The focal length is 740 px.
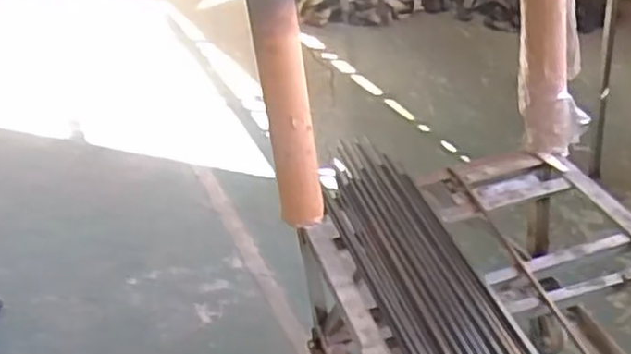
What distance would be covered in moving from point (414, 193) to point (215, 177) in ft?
4.738

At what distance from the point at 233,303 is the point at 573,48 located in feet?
4.040

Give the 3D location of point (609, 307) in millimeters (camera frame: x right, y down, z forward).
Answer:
(824, 366, 2060)

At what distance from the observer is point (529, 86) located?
64.80 inches

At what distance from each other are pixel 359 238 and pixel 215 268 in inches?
40.79

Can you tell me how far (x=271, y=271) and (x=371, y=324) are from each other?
1.090 meters

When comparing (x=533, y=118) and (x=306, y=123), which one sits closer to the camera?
(x=306, y=123)

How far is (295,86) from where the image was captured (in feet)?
4.817

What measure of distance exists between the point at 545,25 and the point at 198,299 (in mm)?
1326

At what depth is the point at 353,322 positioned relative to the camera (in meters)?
1.291

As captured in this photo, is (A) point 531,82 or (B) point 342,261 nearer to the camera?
(B) point 342,261

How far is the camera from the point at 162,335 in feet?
7.156

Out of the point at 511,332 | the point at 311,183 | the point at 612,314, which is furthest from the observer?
the point at 612,314

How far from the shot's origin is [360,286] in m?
1.391

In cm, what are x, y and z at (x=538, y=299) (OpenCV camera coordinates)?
(39.7, 22.0, 131.1)

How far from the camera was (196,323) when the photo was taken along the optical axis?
7.196 ft

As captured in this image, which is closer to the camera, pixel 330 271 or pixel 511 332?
pixel 511 332

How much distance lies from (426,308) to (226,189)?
163.1 cm

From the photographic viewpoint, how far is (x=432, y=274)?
4.550 ft

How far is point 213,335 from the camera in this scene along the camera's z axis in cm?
213.9

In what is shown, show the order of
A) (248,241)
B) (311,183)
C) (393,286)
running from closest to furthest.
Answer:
(393,286) → (311,183) → (248,241)

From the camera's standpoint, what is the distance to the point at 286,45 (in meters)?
1.438

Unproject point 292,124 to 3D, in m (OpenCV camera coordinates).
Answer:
(-0.045, -0.106, 1.483)
